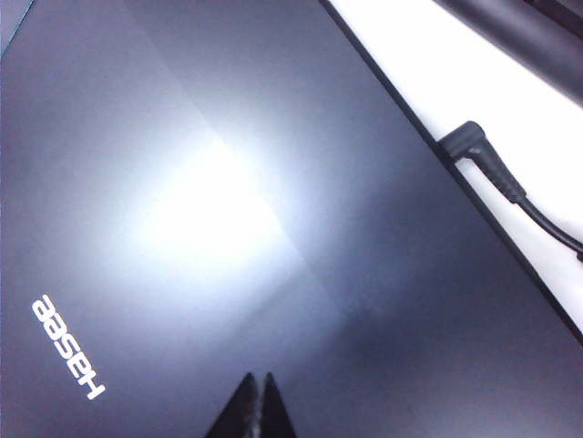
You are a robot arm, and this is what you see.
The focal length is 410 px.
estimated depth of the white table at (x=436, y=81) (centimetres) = 17.5
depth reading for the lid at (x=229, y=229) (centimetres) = 16.7
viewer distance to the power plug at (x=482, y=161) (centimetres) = 16.7
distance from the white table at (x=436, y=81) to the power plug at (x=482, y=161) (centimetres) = 3.9
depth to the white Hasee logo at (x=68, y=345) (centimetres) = 17.9
